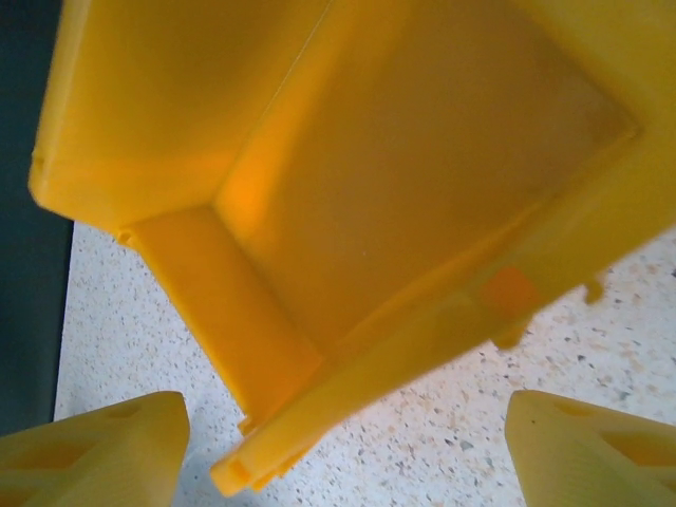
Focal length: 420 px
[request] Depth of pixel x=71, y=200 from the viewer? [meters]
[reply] Around 0.139 meters
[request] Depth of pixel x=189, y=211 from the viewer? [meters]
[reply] Around 0.193 meters
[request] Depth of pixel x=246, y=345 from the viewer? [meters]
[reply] Around 0.178 meters
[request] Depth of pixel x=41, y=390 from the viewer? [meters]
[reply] Around 0.410 meters
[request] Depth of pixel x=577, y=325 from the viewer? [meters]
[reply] Around 0.127 meters
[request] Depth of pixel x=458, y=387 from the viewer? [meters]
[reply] Around 0.156 meters
